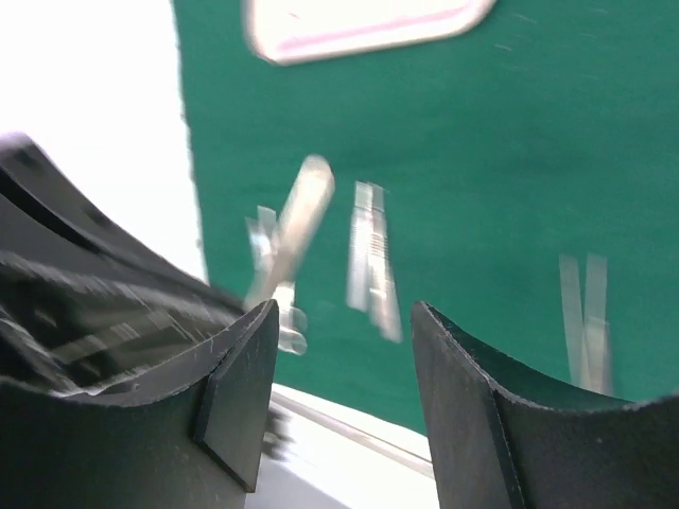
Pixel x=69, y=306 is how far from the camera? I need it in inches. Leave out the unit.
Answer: 6.4
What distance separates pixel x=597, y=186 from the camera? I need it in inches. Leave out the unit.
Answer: 10.4
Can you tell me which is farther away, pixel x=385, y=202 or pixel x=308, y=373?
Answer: pixel x=308, y=373
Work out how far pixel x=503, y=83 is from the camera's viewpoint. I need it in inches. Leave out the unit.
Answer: 11.3
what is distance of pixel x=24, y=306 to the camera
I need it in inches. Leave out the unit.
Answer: 6.1
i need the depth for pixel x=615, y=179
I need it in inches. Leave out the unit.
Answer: 10.2
